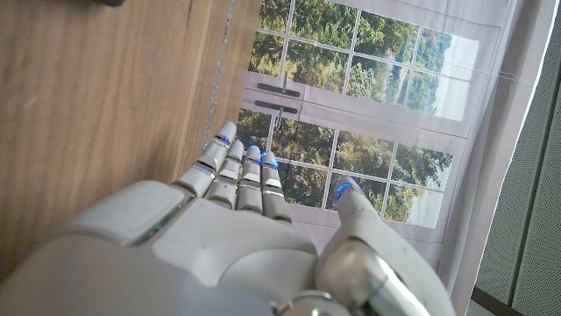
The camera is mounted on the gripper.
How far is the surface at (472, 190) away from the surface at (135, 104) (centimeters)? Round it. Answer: Approximately 87 cm.
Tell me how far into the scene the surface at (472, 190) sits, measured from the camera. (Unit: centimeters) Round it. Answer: Approximately 63 cm.
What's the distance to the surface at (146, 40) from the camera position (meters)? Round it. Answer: Approximately 0.13 m.
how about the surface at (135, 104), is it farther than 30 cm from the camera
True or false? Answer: False.
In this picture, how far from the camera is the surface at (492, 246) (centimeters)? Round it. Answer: Approximately 111 cm.
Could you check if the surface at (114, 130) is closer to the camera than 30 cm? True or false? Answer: True.
